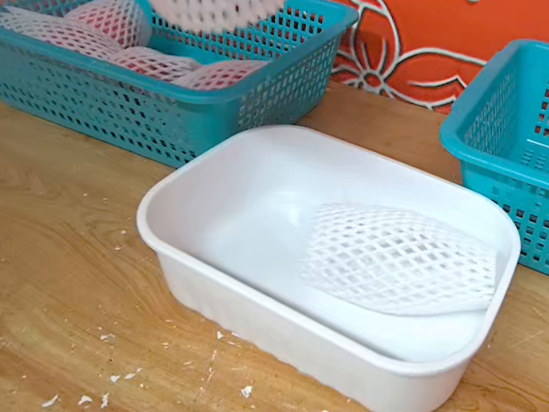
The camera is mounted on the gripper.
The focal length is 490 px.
Looking at the spot at [421, 296] and the spot at [300, 188], the one further back is the spot at [300, 188].
Depth-wise, of the spot at [385, 232] and the spot at [492, 319], the nearer is the spot at [492, 319].
Of the spot at [385, 246] and the spot at [50, 89], the one sitting further away is the spot at [50, 89].
